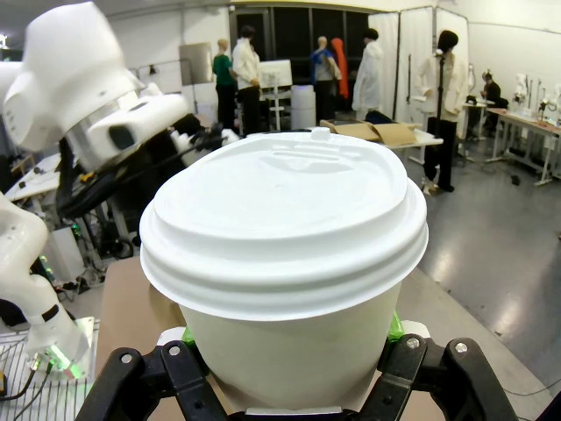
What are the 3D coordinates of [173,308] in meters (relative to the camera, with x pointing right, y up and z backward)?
(-0.247, -0.211, -0.701)

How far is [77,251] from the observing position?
6.628 ft

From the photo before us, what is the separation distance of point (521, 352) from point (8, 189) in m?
3.665

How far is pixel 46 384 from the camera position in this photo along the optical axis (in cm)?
61.0

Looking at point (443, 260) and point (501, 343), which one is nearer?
point (501, 343)

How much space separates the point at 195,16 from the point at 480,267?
6157mm

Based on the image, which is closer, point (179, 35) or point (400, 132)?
point (400, 132)

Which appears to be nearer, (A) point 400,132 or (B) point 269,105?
(A) point 400,132

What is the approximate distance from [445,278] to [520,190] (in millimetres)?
2257

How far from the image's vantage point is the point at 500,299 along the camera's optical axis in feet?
5.805

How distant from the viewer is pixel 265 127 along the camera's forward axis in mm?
4924

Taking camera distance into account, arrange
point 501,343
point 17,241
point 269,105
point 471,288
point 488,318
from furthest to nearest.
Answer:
point 269,105 > point 471,288 > point 488,318 > point 501,343 > point 17,241

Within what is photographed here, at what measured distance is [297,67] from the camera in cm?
633.9

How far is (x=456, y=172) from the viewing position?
378.5cm

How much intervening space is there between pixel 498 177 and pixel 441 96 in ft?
5.752

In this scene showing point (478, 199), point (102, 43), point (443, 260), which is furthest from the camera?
point (478, 199)

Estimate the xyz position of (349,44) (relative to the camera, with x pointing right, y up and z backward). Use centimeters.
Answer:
(158.6, 396.4, -645.9)

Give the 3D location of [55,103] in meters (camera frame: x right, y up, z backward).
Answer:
(-0.202, 0.103, -0.224)

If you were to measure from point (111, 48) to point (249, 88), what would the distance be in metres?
4.150

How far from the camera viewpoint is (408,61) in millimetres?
4195

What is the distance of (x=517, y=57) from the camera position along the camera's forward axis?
4005 mm

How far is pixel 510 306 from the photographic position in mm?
1686

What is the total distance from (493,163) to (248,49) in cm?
394.1
